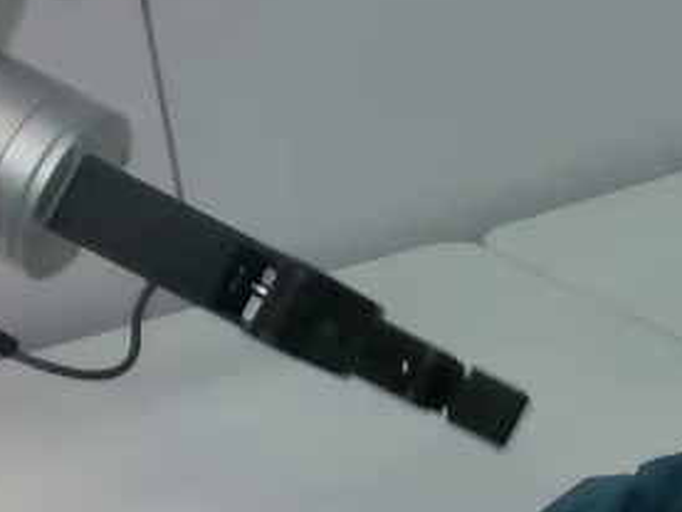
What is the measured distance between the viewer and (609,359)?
0.736 metres

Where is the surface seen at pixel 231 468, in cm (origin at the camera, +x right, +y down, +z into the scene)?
(-5.0, 9.7, 68.7)

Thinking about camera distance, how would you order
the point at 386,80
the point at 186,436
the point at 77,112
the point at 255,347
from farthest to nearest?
the point at 386,80, the point at 255,347, the point at 186,436, the point at 77,112

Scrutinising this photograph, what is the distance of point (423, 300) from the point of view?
853 millimetres

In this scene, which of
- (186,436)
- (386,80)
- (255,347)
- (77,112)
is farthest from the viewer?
(386,80)

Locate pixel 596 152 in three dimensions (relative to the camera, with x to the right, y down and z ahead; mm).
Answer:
(173, -71, 1005)

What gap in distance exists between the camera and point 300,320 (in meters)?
0.468

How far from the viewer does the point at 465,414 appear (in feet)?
1.634

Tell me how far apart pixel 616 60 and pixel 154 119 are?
31.5 cm

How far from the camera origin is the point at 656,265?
2.785 feet

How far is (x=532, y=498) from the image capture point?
616mm

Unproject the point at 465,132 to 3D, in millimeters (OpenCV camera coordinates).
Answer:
(80, -80, 959)

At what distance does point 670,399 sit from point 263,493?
192 mm

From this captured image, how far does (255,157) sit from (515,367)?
244 mm

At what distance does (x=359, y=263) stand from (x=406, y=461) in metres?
0.304

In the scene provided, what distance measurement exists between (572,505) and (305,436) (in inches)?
6.34

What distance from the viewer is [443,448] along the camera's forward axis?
0.673m

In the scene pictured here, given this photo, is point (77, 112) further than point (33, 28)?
No

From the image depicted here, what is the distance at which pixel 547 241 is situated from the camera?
36.13 inches

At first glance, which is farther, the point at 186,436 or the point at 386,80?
the point at 386,80

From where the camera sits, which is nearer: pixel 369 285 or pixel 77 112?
pixel 77 112

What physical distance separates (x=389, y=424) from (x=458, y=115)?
0.307 m

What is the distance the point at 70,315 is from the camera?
0.893 m
